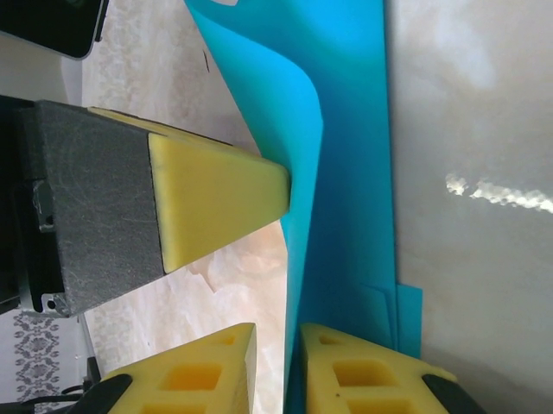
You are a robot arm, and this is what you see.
- Which one is closer up, the spot at [143, 35] or the spot at [475, 169]? Return JSON.
- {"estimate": "spot at [475, 169]"}
- What's the as-the-crow-flies distance from the spot at [475, 169] to the paper plane at [353, 172] in meters? Return JSON.
- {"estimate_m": 0.028}
- For this image, determine the depth of the paper plane at [353, 172]. Use meters. Return JSON.
- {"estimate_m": 0.086}
- From where the camera is, is the spot at [97, 97] the more distant one compared to the spot at [50, 145]? Return JSON.
- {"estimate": true}
- Nearer to camera: the spot at [278, 372], or the spot at [92, 218]? Return JSON.
- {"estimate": "spot at [92, 218]"}
- Please verify whether the lens is less than 0.06 metres from the spot at [279, 380]. Return JSON.
- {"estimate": false}
